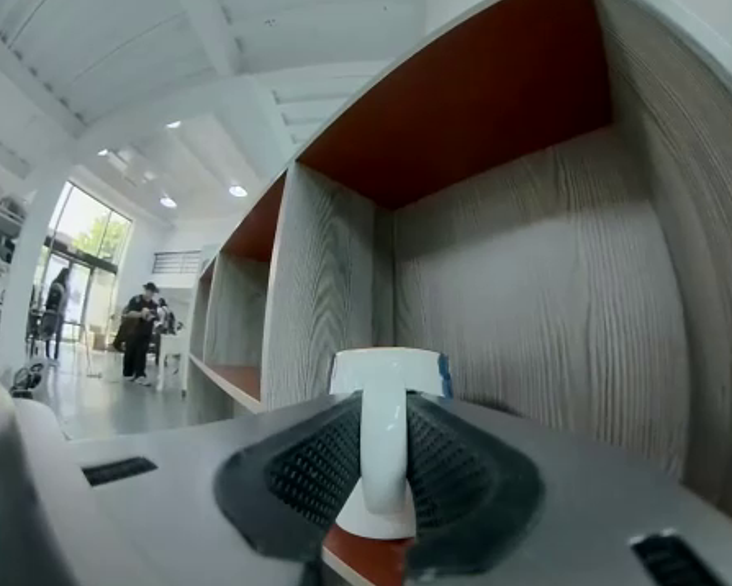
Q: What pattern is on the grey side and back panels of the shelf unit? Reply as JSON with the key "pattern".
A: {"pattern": "wood grain"}
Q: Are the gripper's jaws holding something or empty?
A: The jaws are holding a mug by its handle.
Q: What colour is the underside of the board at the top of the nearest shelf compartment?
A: Reddish brown
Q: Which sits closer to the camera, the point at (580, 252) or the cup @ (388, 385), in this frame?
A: the cup @ (388, 385)
